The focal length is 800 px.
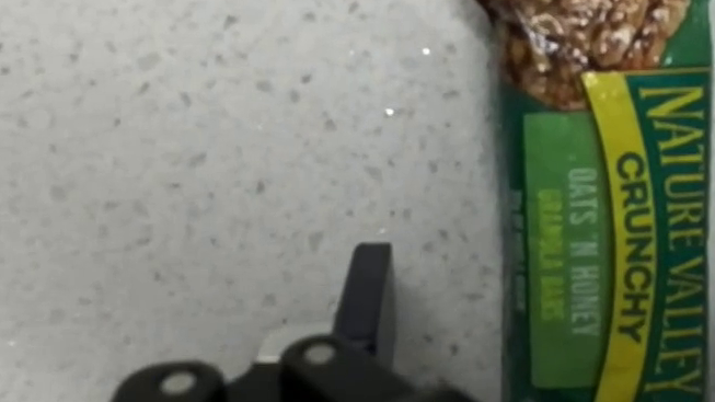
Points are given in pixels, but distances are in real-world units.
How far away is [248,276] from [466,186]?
50 mm

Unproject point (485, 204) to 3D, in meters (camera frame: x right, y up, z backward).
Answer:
(0.027, -0.001, -0.169)

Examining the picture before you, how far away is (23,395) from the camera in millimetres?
185

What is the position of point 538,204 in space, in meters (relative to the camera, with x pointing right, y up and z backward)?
(0.034, -0.001, -0.148)

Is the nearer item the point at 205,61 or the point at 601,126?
the point at 601,126

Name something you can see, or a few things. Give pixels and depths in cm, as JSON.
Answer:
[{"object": "snack bar", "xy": [610, 157], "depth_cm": 14.5}]

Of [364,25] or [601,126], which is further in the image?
[364,25]

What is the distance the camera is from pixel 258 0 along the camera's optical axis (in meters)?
0.166

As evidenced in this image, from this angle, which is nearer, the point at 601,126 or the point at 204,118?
the point at 601,126

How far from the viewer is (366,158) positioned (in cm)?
16.9

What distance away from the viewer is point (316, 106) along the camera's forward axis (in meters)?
0.168

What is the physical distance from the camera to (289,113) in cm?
16.9

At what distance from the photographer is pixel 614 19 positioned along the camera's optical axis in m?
0.142

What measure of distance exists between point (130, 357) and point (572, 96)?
0.357ft

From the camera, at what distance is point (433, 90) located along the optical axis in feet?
0.542

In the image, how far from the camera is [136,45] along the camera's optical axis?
0.170 m

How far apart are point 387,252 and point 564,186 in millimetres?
35
